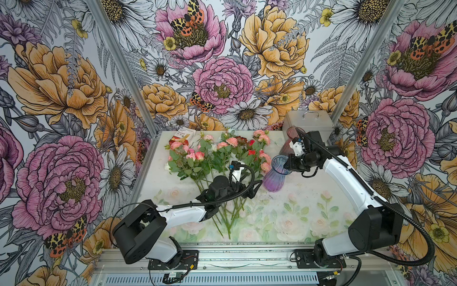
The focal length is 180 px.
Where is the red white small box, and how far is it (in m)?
(184, 135), 1.167 m
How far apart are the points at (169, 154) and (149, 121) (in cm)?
33.7
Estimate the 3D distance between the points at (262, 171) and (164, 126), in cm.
73.9
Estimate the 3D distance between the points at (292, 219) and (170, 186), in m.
0.65
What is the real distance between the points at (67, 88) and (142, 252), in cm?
59.6
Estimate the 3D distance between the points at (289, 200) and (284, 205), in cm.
4.1
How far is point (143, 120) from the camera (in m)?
1.14
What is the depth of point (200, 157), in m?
1.05
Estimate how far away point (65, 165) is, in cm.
60.7
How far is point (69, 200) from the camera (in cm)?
62.2
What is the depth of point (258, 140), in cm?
114.4
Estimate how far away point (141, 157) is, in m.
1.12
